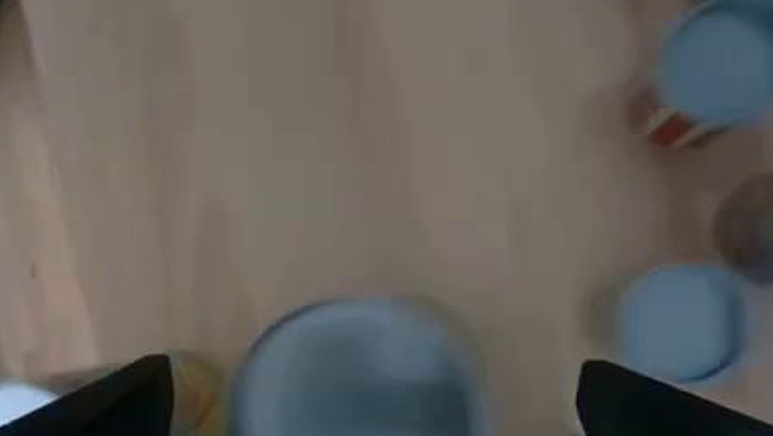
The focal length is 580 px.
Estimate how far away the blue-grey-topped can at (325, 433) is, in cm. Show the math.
Actual size ~ 6.4 cm
Opposite edges: (231, 433), (486, 433)
Size in pixels = 486 - 231 = 255 px
Depth = focal length * actual size / size in pixels = 580 * 6.4 / 255 = 14.6 cm
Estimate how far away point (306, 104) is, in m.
0.248
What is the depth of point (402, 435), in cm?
14.1
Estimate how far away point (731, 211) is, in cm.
32.4
